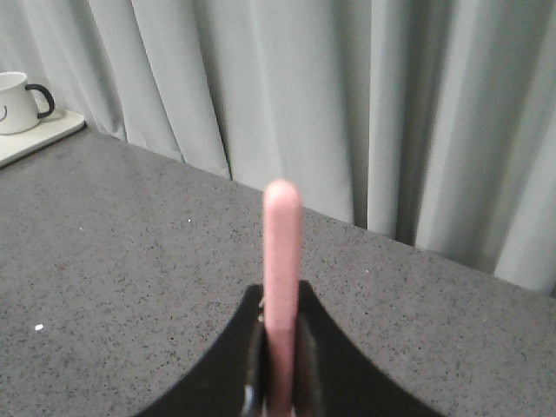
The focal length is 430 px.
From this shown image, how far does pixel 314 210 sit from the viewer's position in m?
0.551

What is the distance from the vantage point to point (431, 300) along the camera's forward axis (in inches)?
16.84

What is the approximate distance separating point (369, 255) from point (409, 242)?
7.5cm

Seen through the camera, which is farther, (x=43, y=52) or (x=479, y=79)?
(x=43, y=52)

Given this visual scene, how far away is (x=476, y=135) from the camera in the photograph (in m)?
0.402

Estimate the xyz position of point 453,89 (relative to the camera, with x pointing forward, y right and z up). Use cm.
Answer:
(38.3, 15.9, 9.7)

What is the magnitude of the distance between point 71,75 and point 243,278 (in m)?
0.513

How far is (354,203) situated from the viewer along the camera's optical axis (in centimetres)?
52.7

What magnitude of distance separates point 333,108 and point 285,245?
0.389 m

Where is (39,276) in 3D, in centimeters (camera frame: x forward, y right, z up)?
(48.7, -26.6, -8.8)

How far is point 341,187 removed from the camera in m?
0.510

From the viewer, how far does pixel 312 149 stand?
49.2cm

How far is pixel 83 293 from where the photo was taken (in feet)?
1.520

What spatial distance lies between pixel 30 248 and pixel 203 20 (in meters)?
0.347

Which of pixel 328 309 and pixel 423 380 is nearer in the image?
pixel 423 380

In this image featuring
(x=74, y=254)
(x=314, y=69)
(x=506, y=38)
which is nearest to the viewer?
(x=506, y=38)

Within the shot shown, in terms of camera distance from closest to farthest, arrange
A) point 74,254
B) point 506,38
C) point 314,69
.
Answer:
point 506,38 → point 314,69 → point 74,254

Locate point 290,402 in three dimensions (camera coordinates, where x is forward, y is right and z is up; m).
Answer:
(0.101, 0.004, -0.048)

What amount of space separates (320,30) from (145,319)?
1.086 ft

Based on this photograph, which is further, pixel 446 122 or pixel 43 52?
pixel 43 52

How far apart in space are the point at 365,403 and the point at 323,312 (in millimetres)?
32

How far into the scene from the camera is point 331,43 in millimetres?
421

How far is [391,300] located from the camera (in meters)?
0.430
